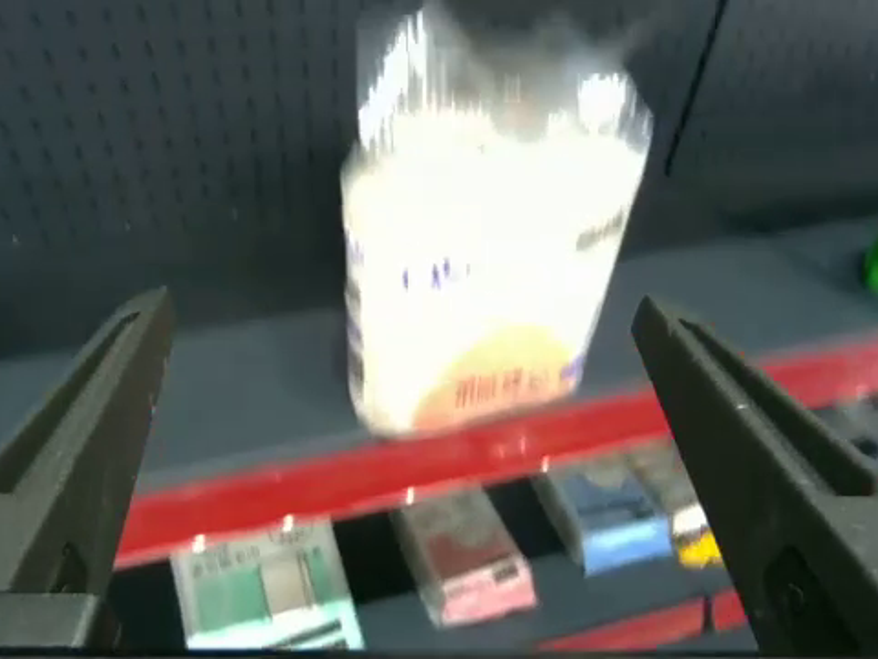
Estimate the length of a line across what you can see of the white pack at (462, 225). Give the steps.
Actual size ≈ 14.0 cm
Endpoints: (344, 210), (619, 246)
Size in pixels = √((619 − 344)² + (246 − 210)²) = 277 px
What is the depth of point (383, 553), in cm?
71.9
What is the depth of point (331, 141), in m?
0.54
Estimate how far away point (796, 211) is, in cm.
55.4
